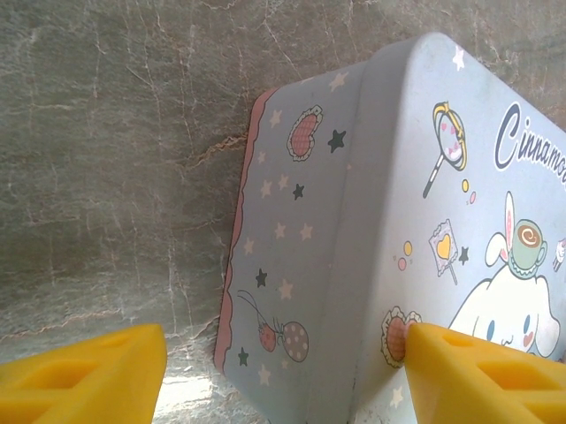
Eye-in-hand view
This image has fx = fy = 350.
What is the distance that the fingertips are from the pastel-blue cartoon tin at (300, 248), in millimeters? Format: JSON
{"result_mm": 27}

